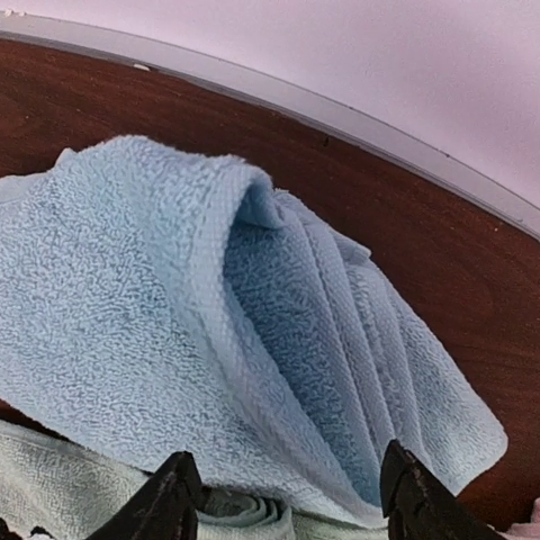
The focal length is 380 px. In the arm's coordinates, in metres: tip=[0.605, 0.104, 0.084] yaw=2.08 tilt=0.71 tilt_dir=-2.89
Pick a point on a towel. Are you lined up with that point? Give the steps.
Towel: pixel (153, 303)
Where the gripper would land, going straight down: (292, 472)
Offset right in the image: about -0.037 m
Offset up in the image: about 0.046 m
Image right, in the arm's axes = (cos(yaw), sin(yaw)) = (cos(2.08), sin(2.08)) = (-0.487, 0.873)
Image up, in the arm's axes = (-sin(yaw), cos(yaw)) = (-0.873, -0.487)
Move = offset right * image right + offset up * image up = -0.037 * (-0.487, 0.873) + 0.046 * (-0.873, -0.487) = (-0.022, -0.055) m
Target = tip + move = (0.605, 0.104) + (-0.022, -0.055) = (0.583, 0.049) m
Length of the move = sqrt((-0.022)^2 + (-0.055)^2) = 0.059 m
Lined up (within 0.02 m)? 0.059 >= 0.02, so no
